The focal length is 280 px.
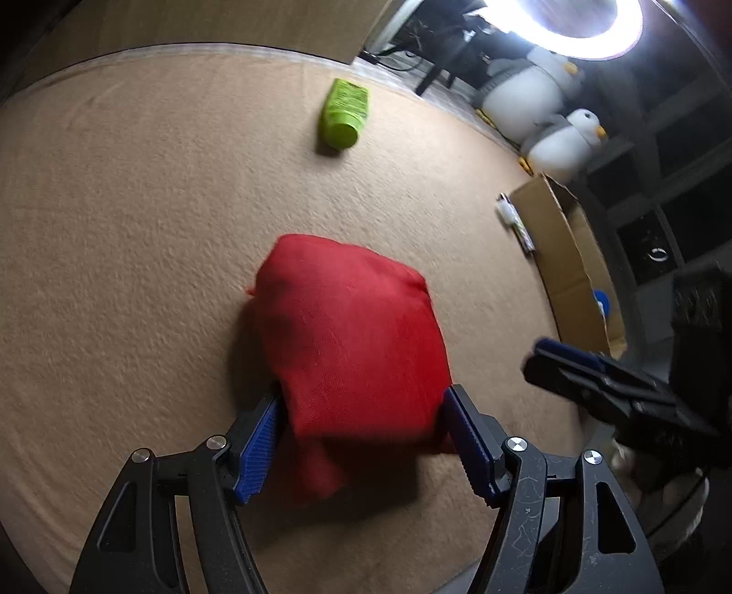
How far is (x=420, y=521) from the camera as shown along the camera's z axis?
143 millimetres

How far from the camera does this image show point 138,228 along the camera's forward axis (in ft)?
0.388

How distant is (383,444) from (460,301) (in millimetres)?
146

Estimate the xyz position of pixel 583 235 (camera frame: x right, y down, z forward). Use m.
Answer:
(0.376, -0.133, 0.371)

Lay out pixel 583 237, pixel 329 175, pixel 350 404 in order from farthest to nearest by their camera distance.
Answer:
1. pixel 583 237
2. pixel 329 175
3. pixel 350 404

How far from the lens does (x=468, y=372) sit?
0.199m

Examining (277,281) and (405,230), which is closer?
(277,281)

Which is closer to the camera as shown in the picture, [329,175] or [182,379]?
[182,379]

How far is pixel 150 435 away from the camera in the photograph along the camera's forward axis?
0.313 feet

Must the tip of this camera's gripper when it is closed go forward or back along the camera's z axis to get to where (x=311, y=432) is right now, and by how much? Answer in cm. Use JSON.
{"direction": "back", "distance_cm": 3.6}

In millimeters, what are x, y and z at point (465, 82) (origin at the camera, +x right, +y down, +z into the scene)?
(224, -526, 458)

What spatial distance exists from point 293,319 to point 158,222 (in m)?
0.110

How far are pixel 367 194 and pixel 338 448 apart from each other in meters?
0.179

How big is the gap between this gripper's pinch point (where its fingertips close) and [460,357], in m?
0.098

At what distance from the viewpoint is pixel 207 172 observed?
5.85 inches

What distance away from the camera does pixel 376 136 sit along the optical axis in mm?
241

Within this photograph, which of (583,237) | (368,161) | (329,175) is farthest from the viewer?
(583,237)

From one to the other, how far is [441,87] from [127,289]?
0.605 m

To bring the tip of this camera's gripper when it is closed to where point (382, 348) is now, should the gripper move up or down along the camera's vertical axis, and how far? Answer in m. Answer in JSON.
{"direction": "up", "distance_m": 0.019}

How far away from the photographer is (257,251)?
0.497ft

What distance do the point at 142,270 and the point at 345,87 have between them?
0.277 meters

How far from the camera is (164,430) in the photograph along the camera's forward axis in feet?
0.328

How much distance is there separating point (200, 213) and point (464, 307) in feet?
0.663

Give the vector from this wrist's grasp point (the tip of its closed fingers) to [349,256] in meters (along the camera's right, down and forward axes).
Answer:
(-0.008, -0.061, 0.001)

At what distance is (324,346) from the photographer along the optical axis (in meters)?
0.106

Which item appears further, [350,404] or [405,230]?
[405,230]

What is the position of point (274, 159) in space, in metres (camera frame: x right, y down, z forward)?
(-0.068, -0.111, 0.176)
